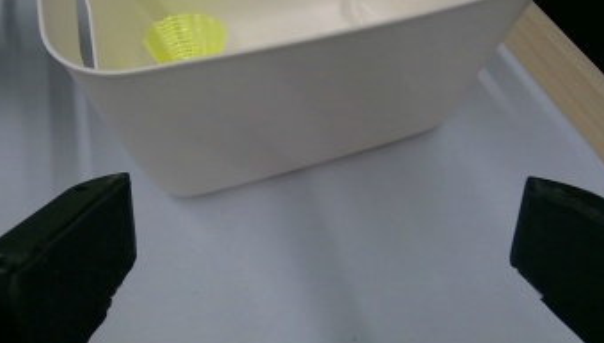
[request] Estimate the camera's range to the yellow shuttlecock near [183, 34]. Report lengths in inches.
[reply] That's 11.5 in.
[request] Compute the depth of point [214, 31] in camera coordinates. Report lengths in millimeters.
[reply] Around 298 mm.
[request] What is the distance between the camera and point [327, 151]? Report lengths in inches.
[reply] About 11.0 in from the camera.
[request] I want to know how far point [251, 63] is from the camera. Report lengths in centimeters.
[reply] I'd say 16.4 cm.
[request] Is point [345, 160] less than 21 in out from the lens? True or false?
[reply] True
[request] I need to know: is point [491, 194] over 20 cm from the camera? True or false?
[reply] True
